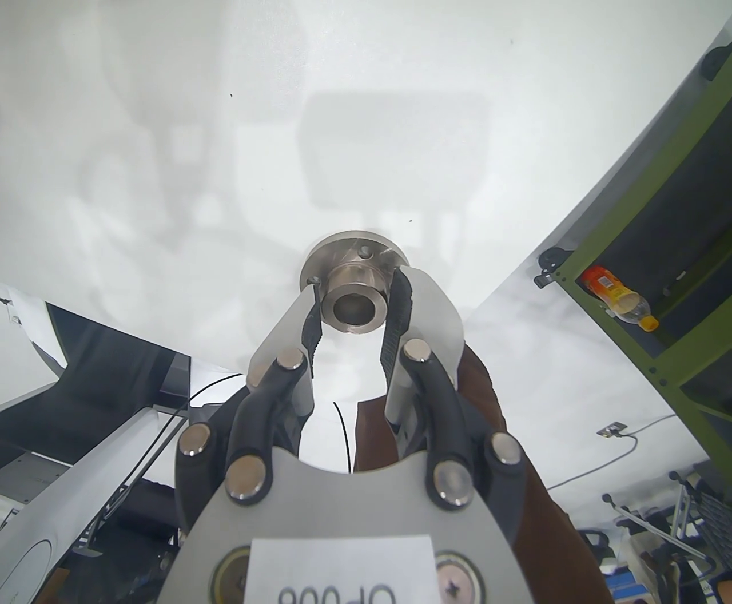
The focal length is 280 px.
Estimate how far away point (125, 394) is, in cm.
55.5
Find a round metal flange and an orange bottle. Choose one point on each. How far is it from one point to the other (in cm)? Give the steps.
Round metal flange: at (351, 265), depth ≈ 12.7 cm
Orange bottle: at (626, 302), depth ≈ 58.7 cm
Gap across the image ≈ 64.7 cm
Depth gap = 58.7 - 12.7 = 46.0 cm
Straight-line distance = √(gap across the image² + depth gap²) = √(64.7² + 46.0²) = 79.4 cm
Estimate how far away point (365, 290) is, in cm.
11.6
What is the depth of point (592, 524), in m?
2.168
